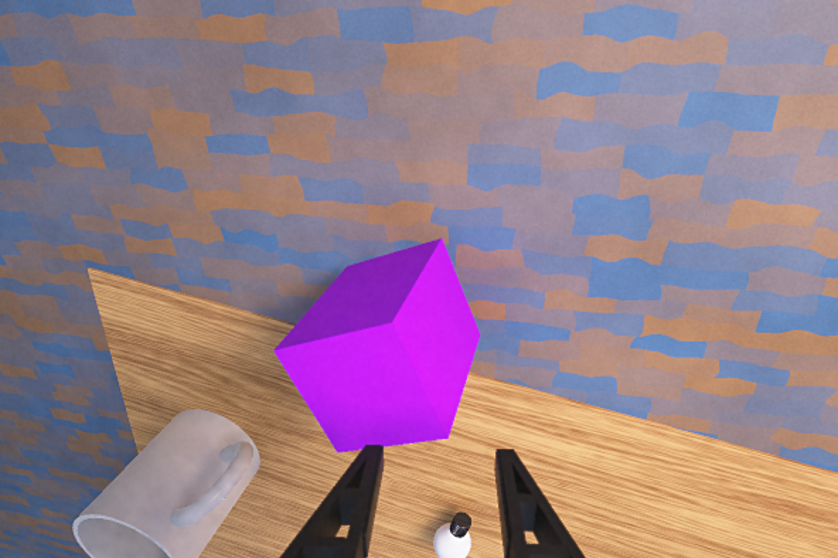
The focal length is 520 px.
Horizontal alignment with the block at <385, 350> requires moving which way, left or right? left
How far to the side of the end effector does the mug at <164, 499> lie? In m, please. left by 0.158 meters
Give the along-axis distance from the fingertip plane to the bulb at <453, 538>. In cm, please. 11.6 centimeters
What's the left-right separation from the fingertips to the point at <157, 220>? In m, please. left by 0.152 meters
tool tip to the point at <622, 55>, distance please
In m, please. 0.155 meters
